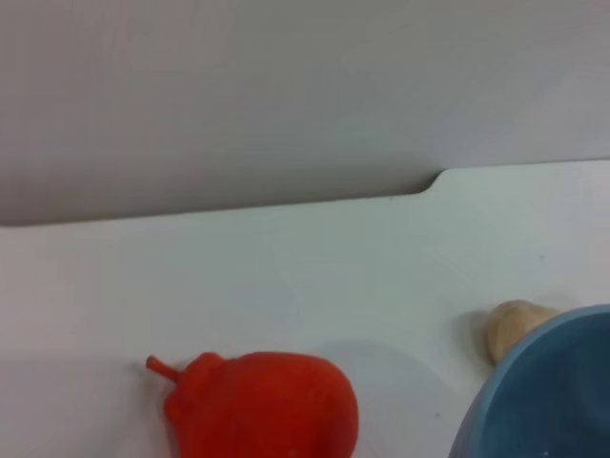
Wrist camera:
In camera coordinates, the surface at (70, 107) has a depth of 11.5 in.
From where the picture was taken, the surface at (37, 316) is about 11.3 in away.
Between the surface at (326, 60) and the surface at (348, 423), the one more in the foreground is the surface at (348, 423).
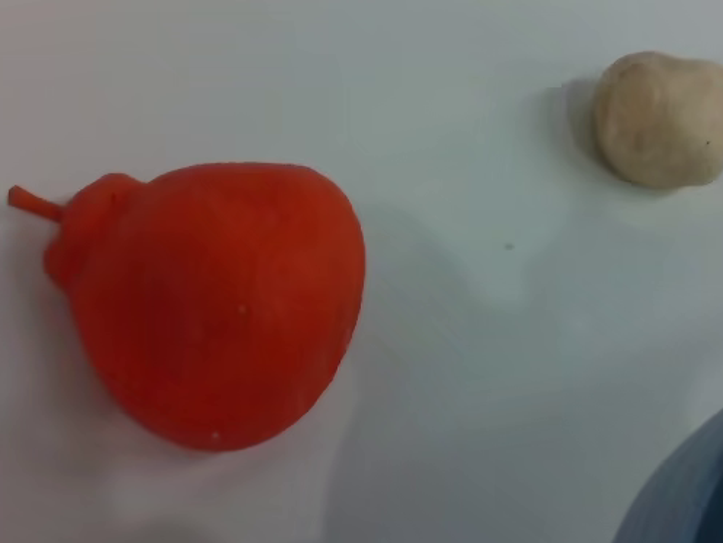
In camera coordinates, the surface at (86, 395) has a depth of 9.9 in.
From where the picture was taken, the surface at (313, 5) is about 13.6 in away.
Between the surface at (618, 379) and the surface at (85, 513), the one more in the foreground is the surface at (85, 513).
